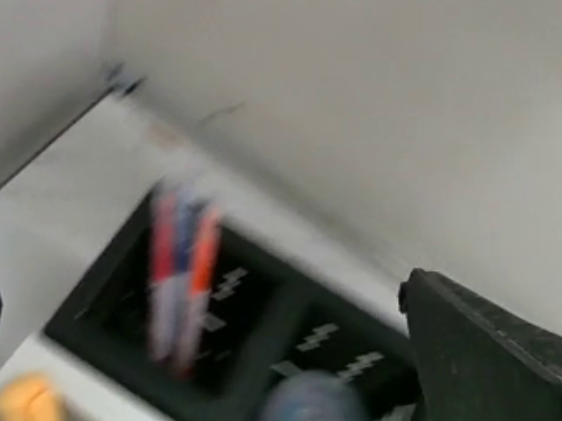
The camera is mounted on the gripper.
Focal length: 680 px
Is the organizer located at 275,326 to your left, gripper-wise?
No

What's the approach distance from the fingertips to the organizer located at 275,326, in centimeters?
8.7

